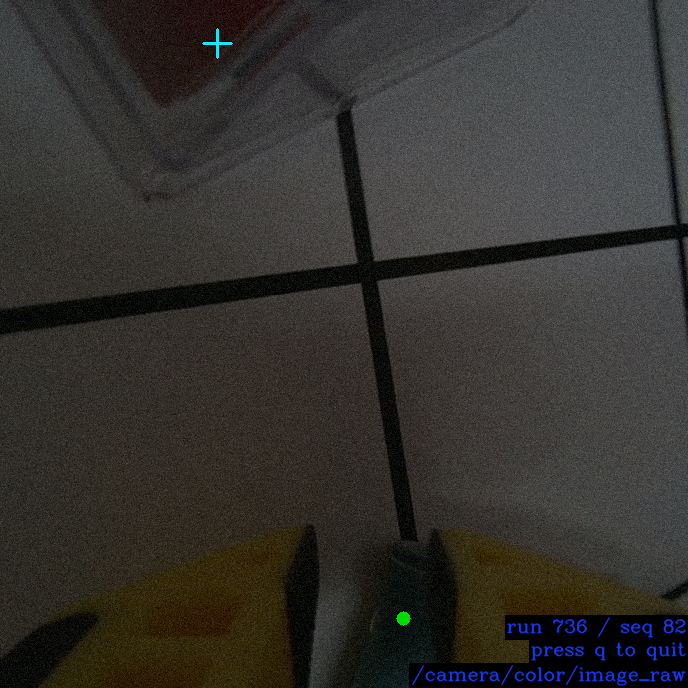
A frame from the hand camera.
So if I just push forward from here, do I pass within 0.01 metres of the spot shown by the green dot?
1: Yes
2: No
2

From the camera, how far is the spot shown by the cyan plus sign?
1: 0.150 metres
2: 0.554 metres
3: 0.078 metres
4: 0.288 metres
3

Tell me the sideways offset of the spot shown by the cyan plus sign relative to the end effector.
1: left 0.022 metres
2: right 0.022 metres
1

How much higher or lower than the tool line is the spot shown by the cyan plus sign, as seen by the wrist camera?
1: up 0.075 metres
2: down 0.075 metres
1

